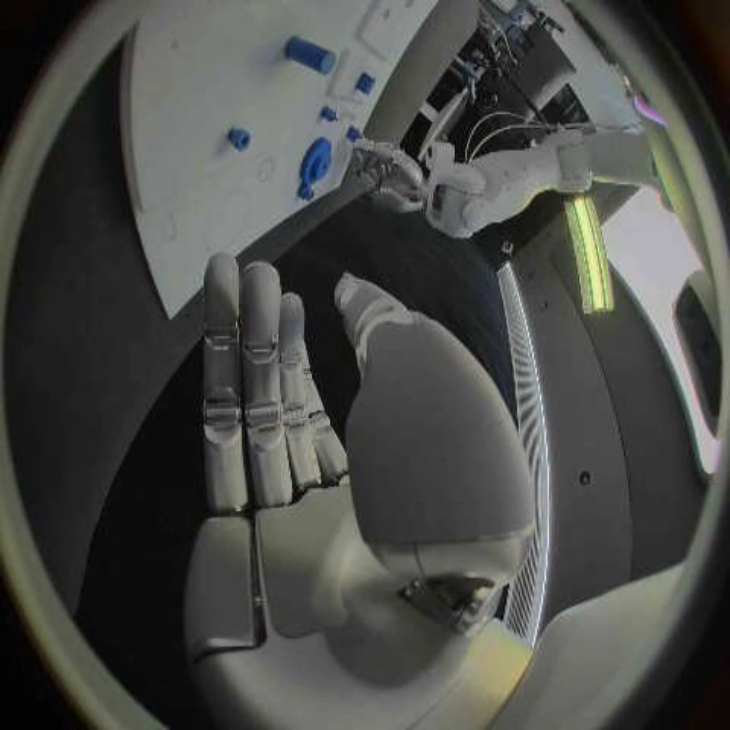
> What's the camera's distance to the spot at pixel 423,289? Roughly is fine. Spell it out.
one hundred twenty-six centimetres
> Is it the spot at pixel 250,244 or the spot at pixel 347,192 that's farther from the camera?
the spot at pixel 347,192
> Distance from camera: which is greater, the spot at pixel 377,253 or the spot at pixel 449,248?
the spot at pixel 449,248
